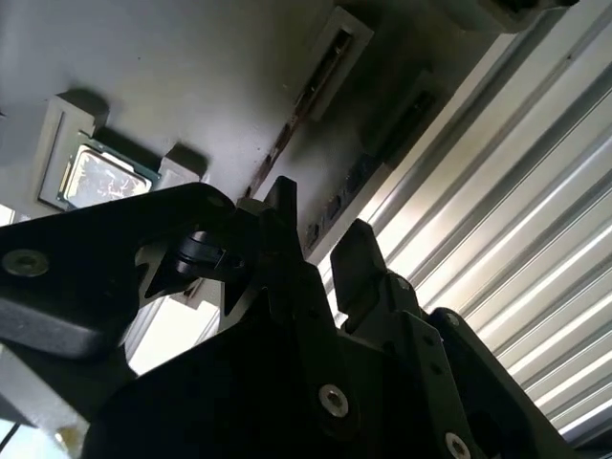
[request] Is pixel (558, 99) nearer the camera than pixel (549, 249), or is it the reverse?
[reply] pixel (558, 99)
[request] Is pixel (355, 255) nearer the camera than pixel (98, 111), or is it the reverse?
[reply] pixel (355, 255)
[request] Is pixel (250, 98) nearer the camera than pixel (413, 176), or is it the reverse?
[reply] pixel (250, 98)
[request] Measure pixel (549, 249) to pixel (495, 36), straight line.
[reply] 114 millimetres
[request] From where this photo was taken, how far away is pixel (495, 36)?
[reply] 144 millimetres
[request] need distance pixel (558, 99) to pixel (355, 255)
[reply] 115 millimetres
[request] Calculate the distance from pixel (413, 176) to pixel (98, 111).
[reply] 141 millimetres
